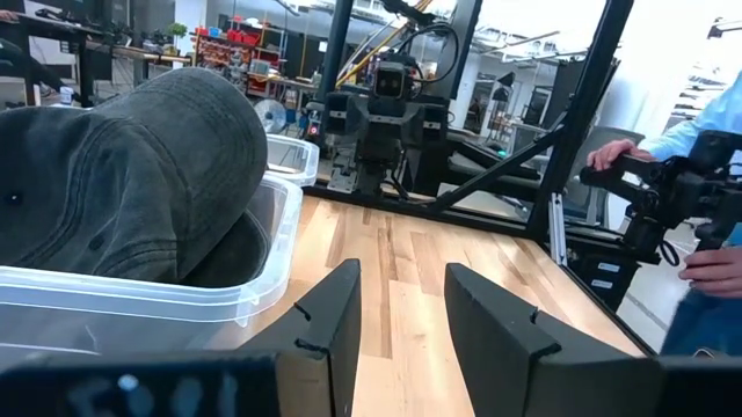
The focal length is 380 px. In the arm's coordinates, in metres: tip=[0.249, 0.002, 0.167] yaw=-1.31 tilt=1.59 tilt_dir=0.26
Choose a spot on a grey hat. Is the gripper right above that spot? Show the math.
Grey hat: pixel (132, 174)
Where the gripper would land: below the picture
Offset right in the picture ~ -0.148 m
Offset up in the picture ~ 0.114 m
Picture right, in the arm's axes = (cos(yaw), sin(yaw)) = (cos(-1.31), sin(-1.31)) = (0.258, -0.966)
Picture up, in the arm's axes = (-sin(yaw), cos(yaw)) = (0.966, 0.258)
Move = offset right * picture right + offset up * picture up = -0.148 * (0.258, -0.966) + 0.114 * (0.966, 0.258) = (0.072, 0.172) m
Goal = tip + move = (0.249, 0.002) + (0.072, 0.172) = (0.321, 0.174) m
Length of the move = sqrt(0.072**2 + 0.172**2) = 0.186 m
Lined up (within 0.02 m)? 0.186 >= 0.02, so no
